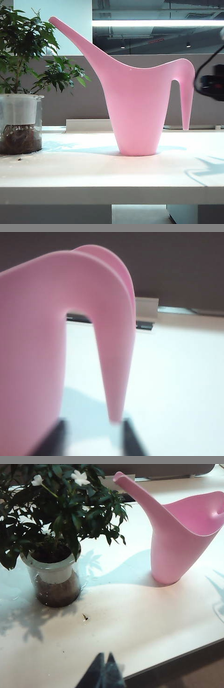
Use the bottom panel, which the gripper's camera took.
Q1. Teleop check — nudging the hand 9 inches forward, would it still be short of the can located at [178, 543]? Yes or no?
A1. yes

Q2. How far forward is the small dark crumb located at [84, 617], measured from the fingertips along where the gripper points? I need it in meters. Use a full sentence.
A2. The remaining forward travel before the fingers are even with the small dark crumb located at [84, 617] is 0.305 meters.

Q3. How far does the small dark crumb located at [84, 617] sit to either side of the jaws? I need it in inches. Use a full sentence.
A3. In the left-right direction, the small dark crumb located at [84, 617] is displaced from the claw by 3.4 inches to the left.

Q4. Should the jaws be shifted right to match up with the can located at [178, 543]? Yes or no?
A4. yes

